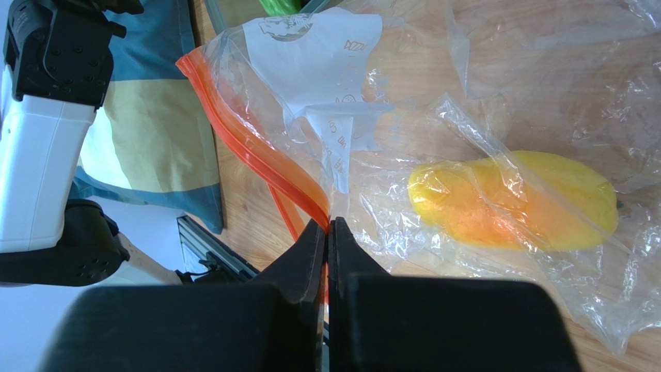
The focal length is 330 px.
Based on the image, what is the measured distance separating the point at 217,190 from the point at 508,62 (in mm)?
542

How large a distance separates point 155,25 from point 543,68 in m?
0.54

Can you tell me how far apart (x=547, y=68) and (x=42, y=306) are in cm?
101.5

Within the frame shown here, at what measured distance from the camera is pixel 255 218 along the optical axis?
56.2 cm

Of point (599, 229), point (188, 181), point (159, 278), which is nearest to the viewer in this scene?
point (599, 229)

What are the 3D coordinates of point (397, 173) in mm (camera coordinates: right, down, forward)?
(67, -10, 314)

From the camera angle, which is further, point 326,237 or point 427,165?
point 427,165

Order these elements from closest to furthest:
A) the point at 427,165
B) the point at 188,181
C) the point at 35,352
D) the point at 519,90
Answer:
the point at 519,90, the point at 427,165, the point at 188,181, the point at 35,352

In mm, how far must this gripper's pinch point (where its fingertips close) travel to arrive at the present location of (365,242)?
223

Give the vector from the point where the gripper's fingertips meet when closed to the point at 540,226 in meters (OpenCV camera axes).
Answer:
(0.137, 0.009, 0.061)

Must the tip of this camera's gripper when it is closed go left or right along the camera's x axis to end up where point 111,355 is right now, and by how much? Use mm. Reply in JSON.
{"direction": "left", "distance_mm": 19}

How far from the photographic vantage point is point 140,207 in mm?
861

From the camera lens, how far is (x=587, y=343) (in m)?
0.23

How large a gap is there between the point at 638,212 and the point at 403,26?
0.679ft

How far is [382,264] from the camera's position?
0.35 meters

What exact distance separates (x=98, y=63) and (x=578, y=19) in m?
0.34

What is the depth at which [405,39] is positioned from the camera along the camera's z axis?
27.8 cm

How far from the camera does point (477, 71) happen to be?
0.789ft

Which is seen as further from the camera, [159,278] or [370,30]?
[159,278]

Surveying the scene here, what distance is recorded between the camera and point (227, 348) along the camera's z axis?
0.03 metres

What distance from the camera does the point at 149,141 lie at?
0.56 m

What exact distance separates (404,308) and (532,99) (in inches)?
9.31

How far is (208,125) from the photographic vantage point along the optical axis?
0.60m

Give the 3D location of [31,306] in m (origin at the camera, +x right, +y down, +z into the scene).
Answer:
(-0.657, 0.271, 0.735)

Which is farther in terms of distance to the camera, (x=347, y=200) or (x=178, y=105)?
(x=178, y=105)

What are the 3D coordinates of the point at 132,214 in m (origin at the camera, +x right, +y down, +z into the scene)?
(-0.500, 0.075, 0.853)

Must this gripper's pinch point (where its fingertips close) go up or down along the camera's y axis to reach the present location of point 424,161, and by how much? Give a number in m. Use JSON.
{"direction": "up", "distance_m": 0.037}
